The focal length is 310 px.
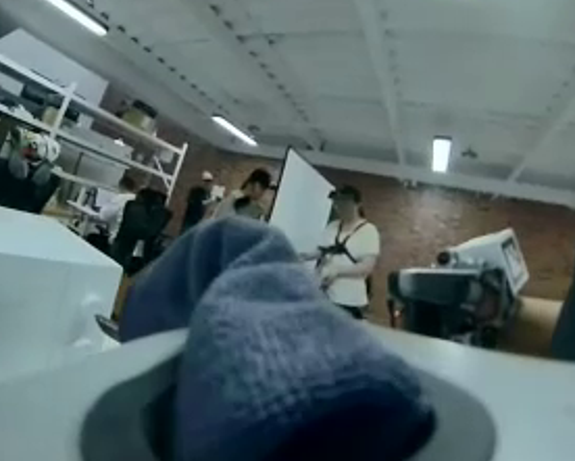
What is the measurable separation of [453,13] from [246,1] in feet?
5.208

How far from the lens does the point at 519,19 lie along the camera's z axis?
153.7cm

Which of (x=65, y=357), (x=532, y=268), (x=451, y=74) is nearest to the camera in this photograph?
(x=65, y=357)

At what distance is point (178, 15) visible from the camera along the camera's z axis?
2437mm

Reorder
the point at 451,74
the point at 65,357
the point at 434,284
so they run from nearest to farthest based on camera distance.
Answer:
the point at 434,284 → the point at 65,357 → the point at 451,74

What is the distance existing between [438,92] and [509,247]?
303.3cm

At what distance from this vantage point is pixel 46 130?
249.2cm

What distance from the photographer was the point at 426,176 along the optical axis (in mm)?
4281

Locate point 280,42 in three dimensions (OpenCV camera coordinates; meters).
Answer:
(-0.046, -1.750, 2.604)

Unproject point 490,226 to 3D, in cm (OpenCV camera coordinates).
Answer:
(268.1, 2.8, 385.8)

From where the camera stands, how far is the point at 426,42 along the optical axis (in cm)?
208.7

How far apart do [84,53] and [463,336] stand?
4.218 metres

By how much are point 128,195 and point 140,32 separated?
1.899 metres

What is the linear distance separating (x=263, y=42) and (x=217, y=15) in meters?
0.528

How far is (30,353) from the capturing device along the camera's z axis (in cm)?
36.5

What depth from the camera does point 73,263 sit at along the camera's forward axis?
40.2cm

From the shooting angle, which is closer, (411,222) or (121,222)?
(121,222)

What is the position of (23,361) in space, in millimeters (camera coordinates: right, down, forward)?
(-363, 205, 358)

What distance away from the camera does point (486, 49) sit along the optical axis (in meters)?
1.937

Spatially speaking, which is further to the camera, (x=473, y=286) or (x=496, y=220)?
(x=496, y=220)

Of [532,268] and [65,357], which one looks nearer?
[65,357]

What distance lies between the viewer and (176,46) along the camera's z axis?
3.054 meters

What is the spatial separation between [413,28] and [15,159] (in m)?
2.854
